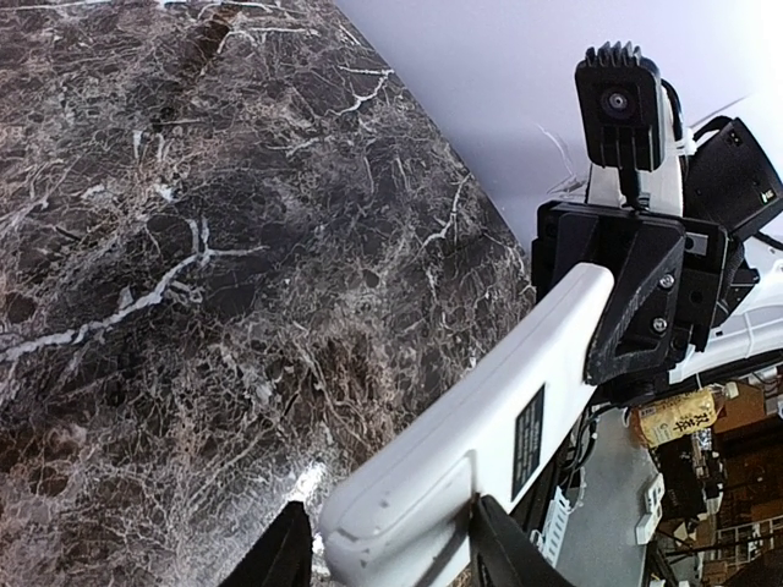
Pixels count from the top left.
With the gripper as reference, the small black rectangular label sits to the right.
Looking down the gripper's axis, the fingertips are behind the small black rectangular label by 1.9 cm.
